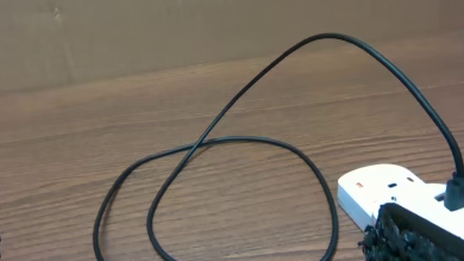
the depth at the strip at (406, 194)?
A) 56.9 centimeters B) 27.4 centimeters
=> B
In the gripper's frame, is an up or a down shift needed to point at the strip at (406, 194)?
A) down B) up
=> A
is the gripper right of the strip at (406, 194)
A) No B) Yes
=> A
